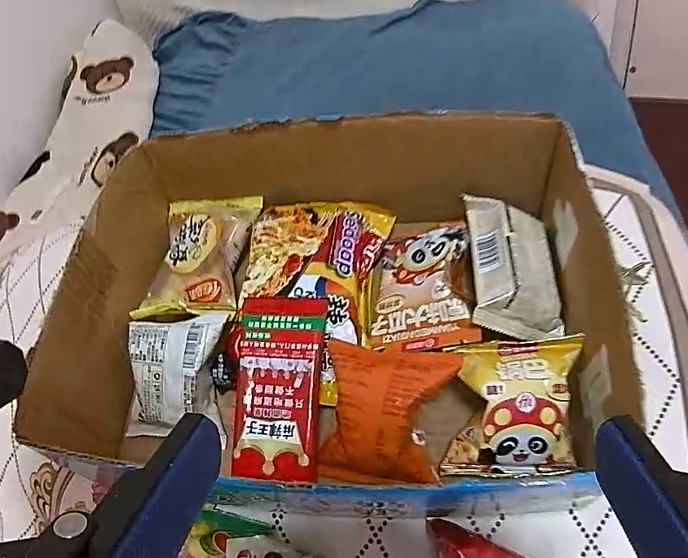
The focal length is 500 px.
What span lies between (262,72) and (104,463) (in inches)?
48.48

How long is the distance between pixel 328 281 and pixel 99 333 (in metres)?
0.170

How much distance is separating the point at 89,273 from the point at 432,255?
0.246m

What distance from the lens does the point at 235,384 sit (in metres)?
0.342

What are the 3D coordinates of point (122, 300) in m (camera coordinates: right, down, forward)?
(-0.169, 0.016, 0.357)

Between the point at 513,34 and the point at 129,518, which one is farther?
the point at 513,34

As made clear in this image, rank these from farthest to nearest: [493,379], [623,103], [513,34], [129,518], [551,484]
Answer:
[513,34], [623,103], [493,379], [551,484], [129,518]

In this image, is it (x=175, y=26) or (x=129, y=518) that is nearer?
(x=129, y=518)

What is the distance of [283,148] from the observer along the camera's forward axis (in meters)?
0.366

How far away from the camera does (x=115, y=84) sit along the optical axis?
1226 millimetres

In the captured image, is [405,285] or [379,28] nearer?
[405,285]

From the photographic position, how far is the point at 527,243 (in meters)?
0.333

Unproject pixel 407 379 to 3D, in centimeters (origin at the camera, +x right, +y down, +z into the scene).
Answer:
(3.5, 5.6, 27.9)

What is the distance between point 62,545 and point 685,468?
1.058ft

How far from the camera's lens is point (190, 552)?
0.937ft

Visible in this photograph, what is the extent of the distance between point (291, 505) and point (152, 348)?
0.478 ft

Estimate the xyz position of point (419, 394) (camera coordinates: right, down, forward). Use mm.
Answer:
(41, 64, 272)

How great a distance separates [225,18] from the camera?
144.3 cm

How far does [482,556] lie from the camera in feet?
0.768

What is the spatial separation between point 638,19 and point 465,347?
5.553 feet

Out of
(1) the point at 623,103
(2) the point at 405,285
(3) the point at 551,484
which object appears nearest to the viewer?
(3) the point at 551,484

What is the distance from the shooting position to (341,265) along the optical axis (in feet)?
1.168

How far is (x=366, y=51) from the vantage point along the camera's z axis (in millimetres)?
1232
